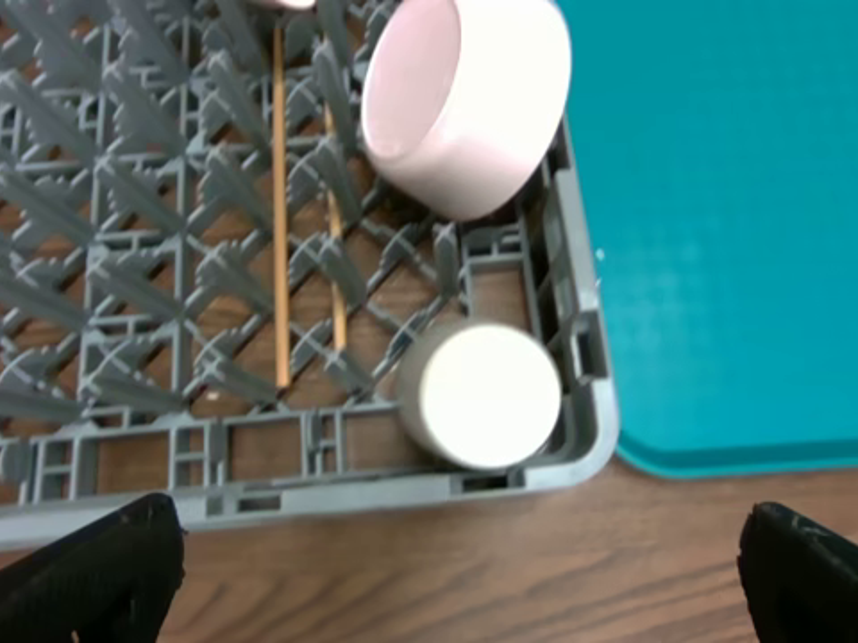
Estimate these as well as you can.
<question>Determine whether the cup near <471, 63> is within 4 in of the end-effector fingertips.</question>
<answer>No</answer>
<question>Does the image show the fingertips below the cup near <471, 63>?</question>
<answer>Yes</answer>
